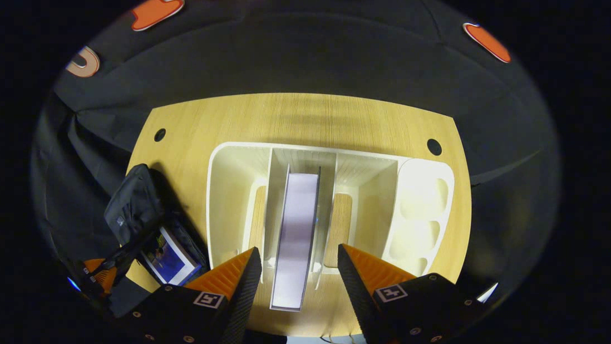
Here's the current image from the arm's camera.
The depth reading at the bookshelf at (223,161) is 9 inches.
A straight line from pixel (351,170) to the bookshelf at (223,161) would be 7 inches long.
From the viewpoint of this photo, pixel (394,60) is 9 inches away.
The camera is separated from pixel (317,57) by 11 inches.
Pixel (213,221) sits 9 inches from the camera.
